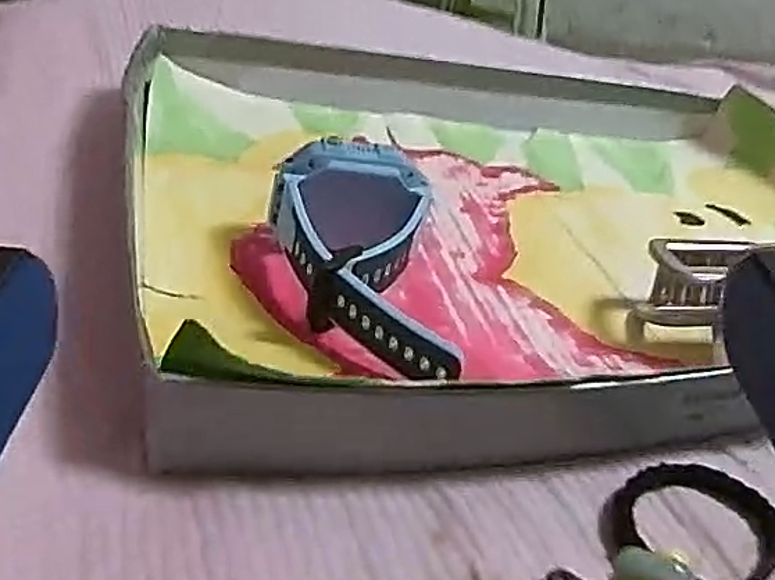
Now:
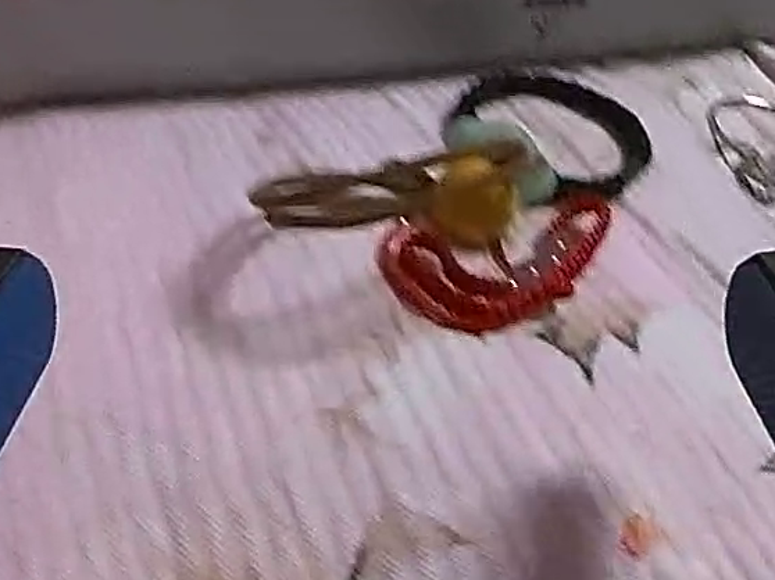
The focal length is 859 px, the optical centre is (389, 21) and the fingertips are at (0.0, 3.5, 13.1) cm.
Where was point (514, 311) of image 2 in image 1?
out of view
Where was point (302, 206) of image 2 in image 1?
out of view
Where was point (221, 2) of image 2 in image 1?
[407, 407]
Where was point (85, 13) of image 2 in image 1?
[277, 414]
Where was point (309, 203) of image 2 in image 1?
out of view
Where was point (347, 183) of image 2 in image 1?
out of view
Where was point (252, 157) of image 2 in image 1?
[427, 561]
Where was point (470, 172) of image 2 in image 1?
out of view
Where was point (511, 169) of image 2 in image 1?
out of view
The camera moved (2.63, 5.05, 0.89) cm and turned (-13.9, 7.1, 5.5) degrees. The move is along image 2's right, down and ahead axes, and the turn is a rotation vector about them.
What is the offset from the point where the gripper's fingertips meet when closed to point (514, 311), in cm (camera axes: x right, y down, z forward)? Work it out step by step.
Match in image 1: out of view, so can't triangulate
Estimated depth ≈ 15.0 cm
Right of the camera ≈ 2.3 cm
Down from the camera ≈ 5.3 cm
From the fingertips = (right, down, depth) − fingertips = (2.3, 5.3, 15.0) − (0.0, 3.5, 13.1) = (2.3, 1.8, 1.9) cm
Between the fingers? no
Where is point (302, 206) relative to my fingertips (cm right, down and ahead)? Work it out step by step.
Match in image 1: out of view, so can't triangulate
Estimated depth ≈ 15.9 cm
Right of the camera = (x − centre x) × depth ÷ focal length = (302 − 389) × 15.9 ÷ 859 = -1.6 cm
Down from the camera = (y − centre y) × depth ÷ focal length = (206 − 21) × 15.9 ÷ 859 = 3.4 cm
From the fingertips = (right, down, depth) − fingertips = (-1.6, 3.4, 15.9) − (0.0, 3.5, 13.1) = (-1.6, -0.1, 2.8) cm
Between the fingers? no
